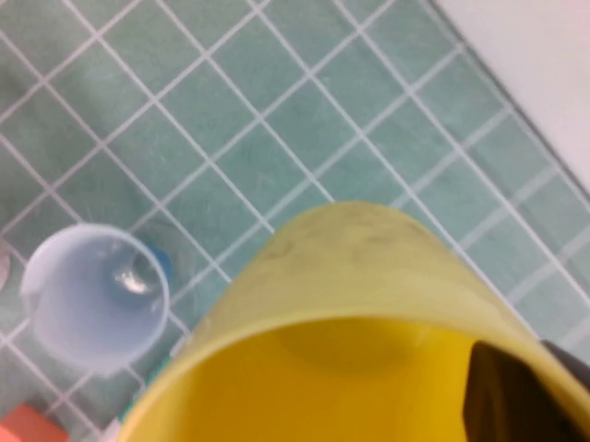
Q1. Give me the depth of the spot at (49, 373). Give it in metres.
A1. 0.351 metres.

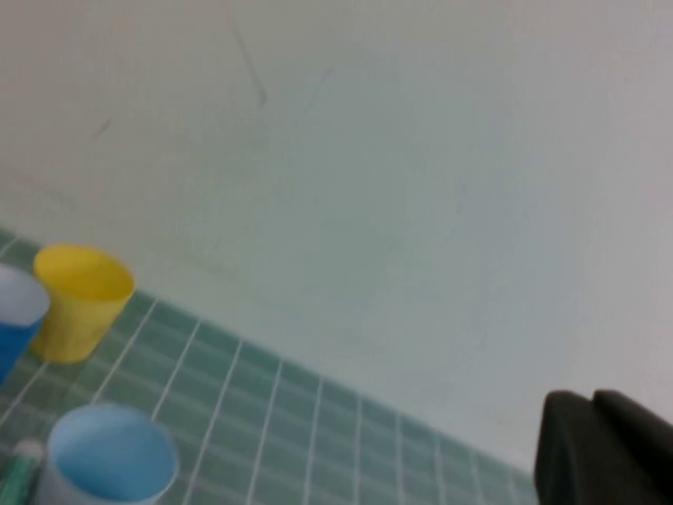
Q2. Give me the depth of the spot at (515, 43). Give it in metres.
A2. 0.541 metres.

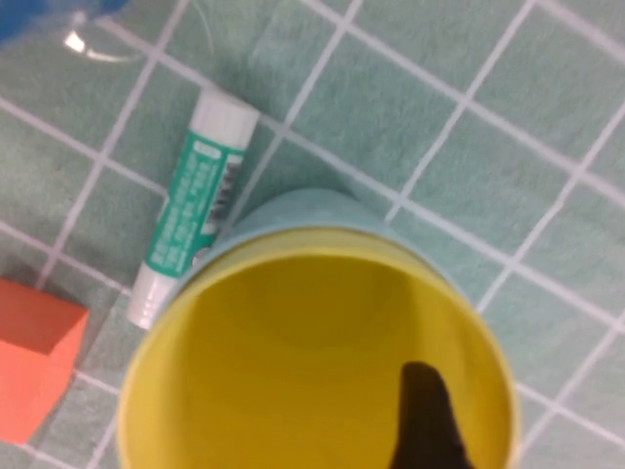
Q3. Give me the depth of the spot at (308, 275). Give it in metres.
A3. 0.224 metres.

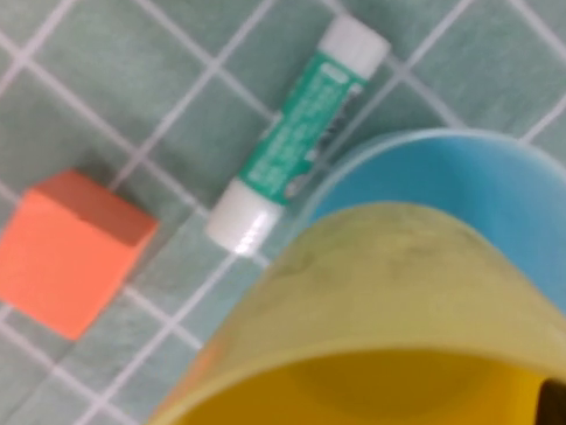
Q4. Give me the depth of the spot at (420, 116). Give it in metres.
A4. 0.261 metres.

